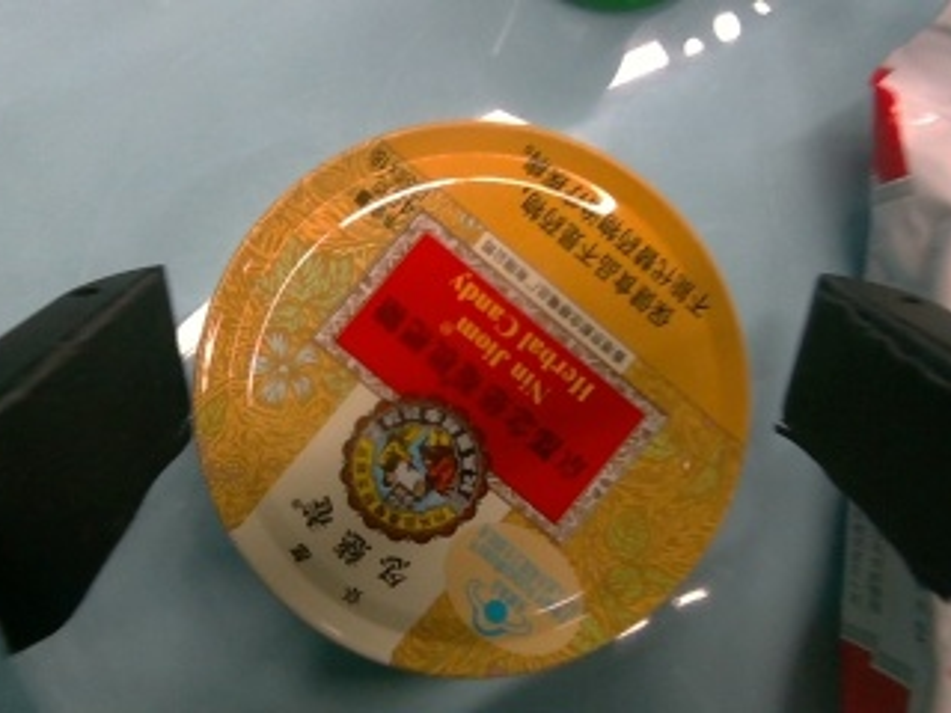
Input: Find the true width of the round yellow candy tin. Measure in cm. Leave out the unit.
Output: 6.7
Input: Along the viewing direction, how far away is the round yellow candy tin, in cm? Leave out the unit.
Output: 7.7
